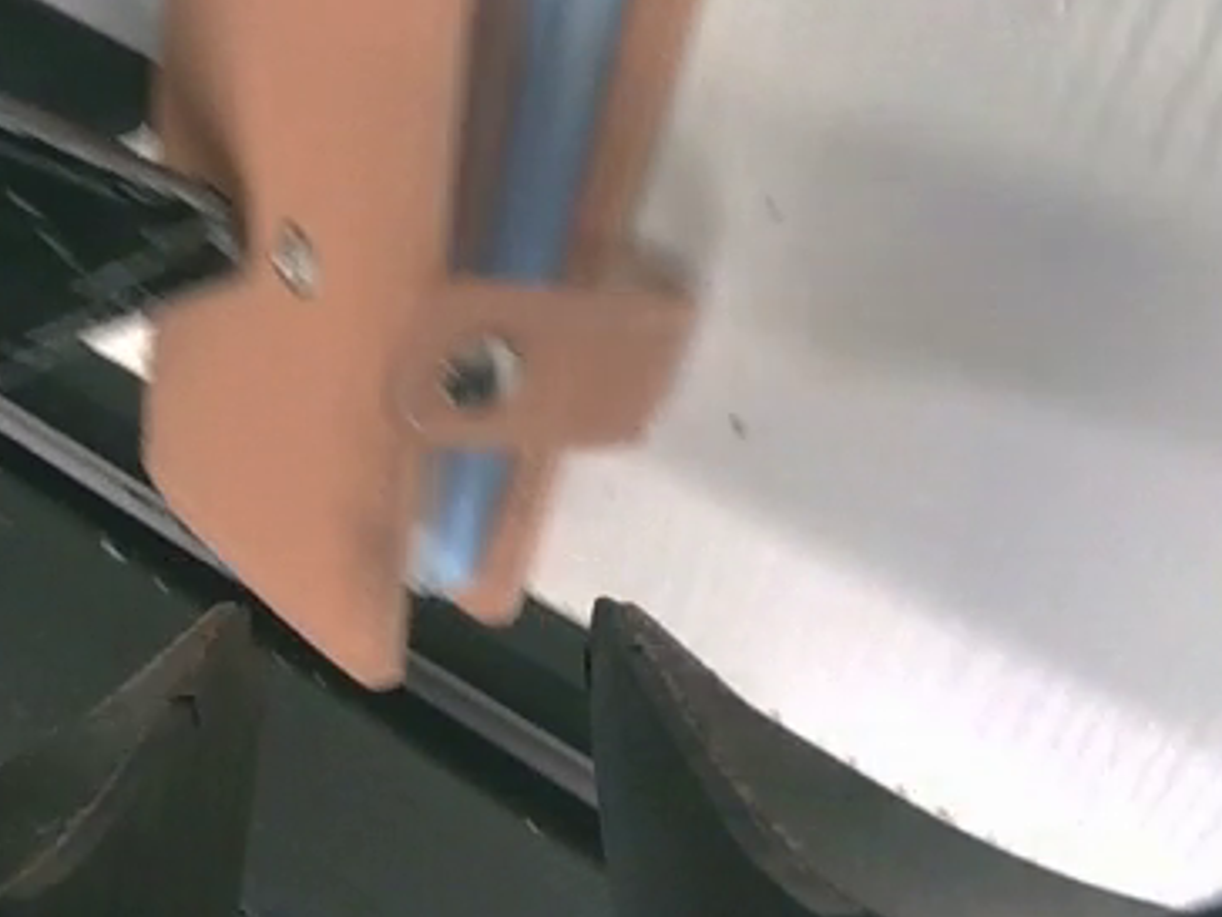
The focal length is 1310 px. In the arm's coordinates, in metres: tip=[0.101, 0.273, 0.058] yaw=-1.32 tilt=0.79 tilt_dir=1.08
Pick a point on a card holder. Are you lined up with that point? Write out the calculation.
Card holder: at (317, 377)
Going straight down, the gripper lands at: (634, 493)
Offset right in the image ~ -0.026 m
Offset up in the image ~ 0.021 m
Image right, in the arm's axes = (cos(yaw), sin(yaw)) = (cos(-1.32), sin(-1.32)) = (0.248, -0.969)
Image up, in the arm's axes = (-sin(yaw), cos(yaw)) = (0.969, 0.248)
Move = offset right * image right + offset up * image up = -0.026 * (0.248, -0.969) + 0.021 * (0.969, 0.248) = (0.014, 0.030) m
Target = tip + move = (0.101, 0.273) + (0.014, 0.030) = (0.115, 0.303) m
Distance to move = sqrt(0.014**2 + 0.030**2) = 0.033 m
Lined up (within 0.02 m)? 0.033 >= 0.02, so no
